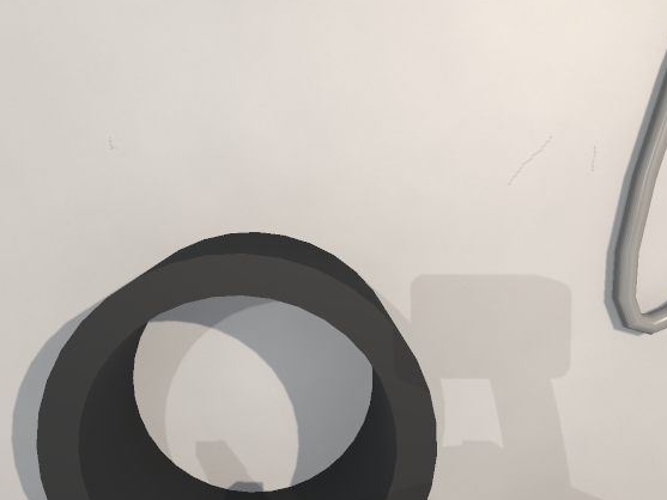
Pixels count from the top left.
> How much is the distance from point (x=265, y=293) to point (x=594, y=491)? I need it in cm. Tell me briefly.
Approximately 14.0cm.
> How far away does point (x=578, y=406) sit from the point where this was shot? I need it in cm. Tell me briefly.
I'd say 19.7cm.
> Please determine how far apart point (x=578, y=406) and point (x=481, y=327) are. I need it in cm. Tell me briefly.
About 4.2cm, straight-line.
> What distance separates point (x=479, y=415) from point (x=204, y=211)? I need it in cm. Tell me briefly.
It comes to 11.0cm.
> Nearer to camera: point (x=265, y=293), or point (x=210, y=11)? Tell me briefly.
point (x=265, y=293)
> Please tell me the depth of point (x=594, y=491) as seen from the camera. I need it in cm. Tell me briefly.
That's 20.1cm.
